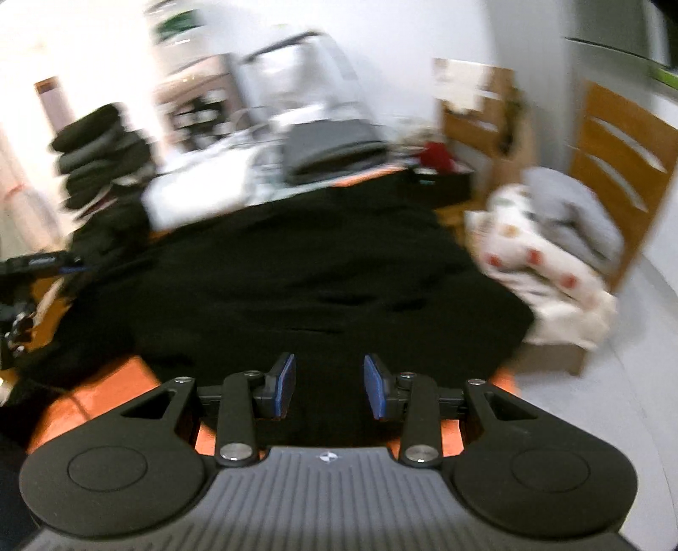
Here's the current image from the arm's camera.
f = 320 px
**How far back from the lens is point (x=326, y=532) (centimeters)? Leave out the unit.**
3.4

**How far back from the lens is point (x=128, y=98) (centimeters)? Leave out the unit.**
95.0

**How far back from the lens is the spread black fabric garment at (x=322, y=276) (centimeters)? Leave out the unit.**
34.3

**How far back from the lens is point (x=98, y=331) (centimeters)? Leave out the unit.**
35.4

